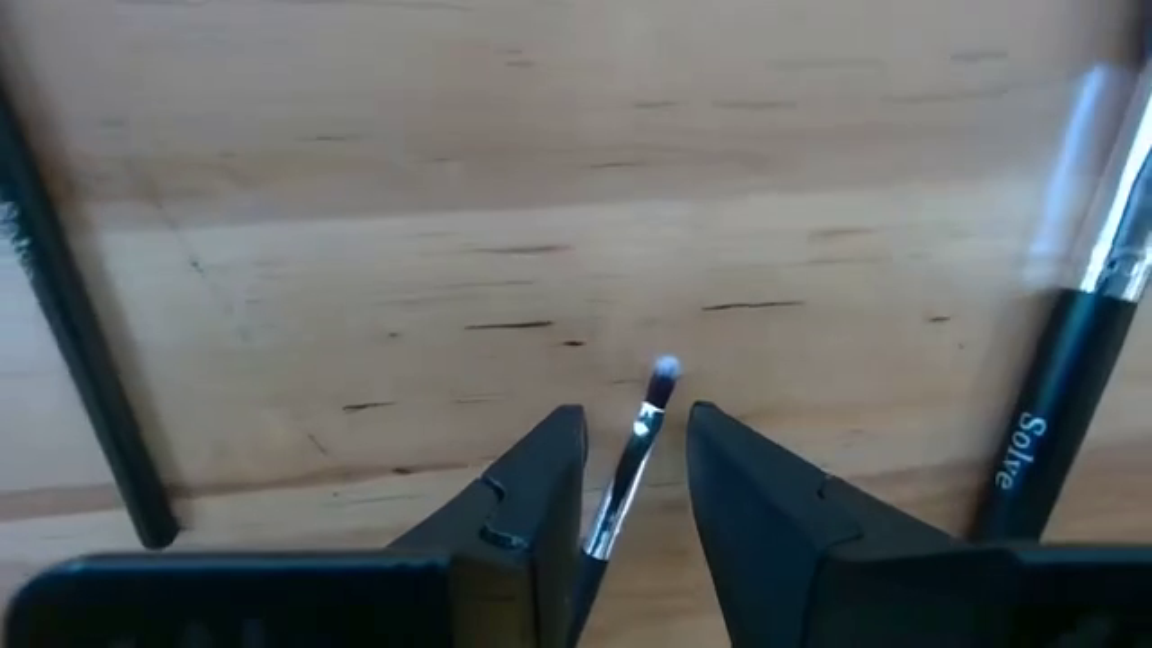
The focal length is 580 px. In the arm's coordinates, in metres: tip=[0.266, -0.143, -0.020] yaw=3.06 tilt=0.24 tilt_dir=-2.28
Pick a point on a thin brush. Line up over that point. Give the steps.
Thin brush: pixel (666, 371)
Where the gripper would land: (645, 423)
Gap right in the picture ≈ 0.003 m
Gap up in the picture ≈ 0.010 m
Picture right, in the arm's axes = (cos(yaw), sin(yaw)) = (cos(3.06), sin(3.06)) = (-0.997, 0.082)
Picture up, in the arm's axes = (-sin(yaw), cos(yaw)) = (-0.082, -0.997)
Move = gap right × picture right + gap up × picture up = 0.003 × (-0.997, 0.082) + 0.010 × (-0.082, -0.997) = (-0.004, -0.010) m
New position = tip + move = (0.266, -0.143) + (-0.004, -0.010) = (0.262, -0.153) m
Distance to move = √((-0.004)² + (-0.010)²) = 0.011 m
Lined up already (within 0.02 m)? 0.011 < 0.02, so yes
